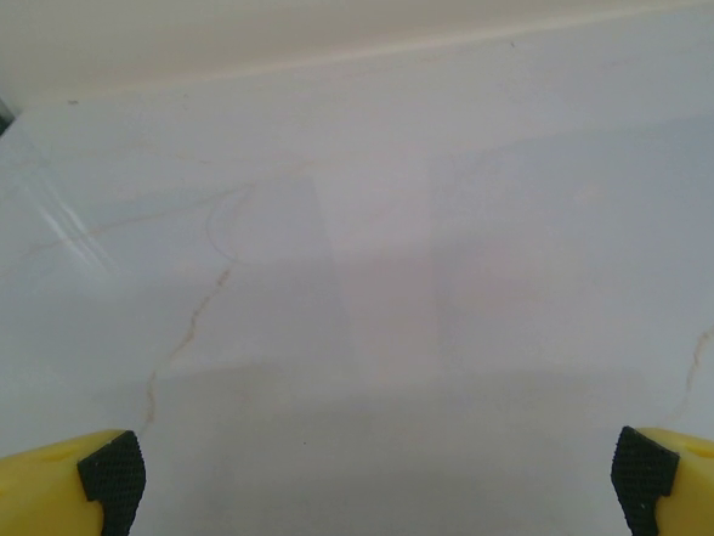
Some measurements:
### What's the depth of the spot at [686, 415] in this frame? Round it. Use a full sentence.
The spot at [686, 415] is at a depth of 16 centimeters.

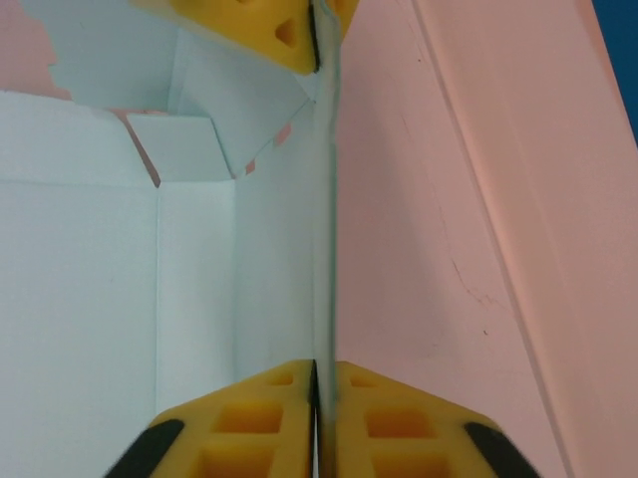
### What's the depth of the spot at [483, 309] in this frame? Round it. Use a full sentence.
The spot at [483, 309] is at a depth of 38 centimeters.

